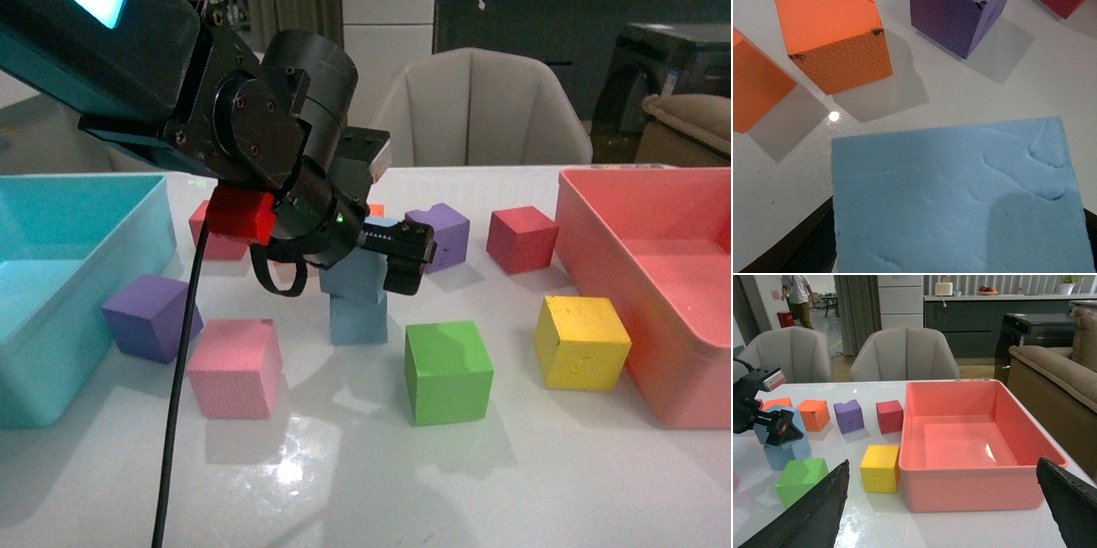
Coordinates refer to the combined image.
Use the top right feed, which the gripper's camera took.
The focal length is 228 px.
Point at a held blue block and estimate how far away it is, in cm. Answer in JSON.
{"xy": [955, 193], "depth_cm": 6.4}
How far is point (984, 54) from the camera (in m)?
0.200
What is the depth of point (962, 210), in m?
0.063
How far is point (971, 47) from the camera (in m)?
0.180
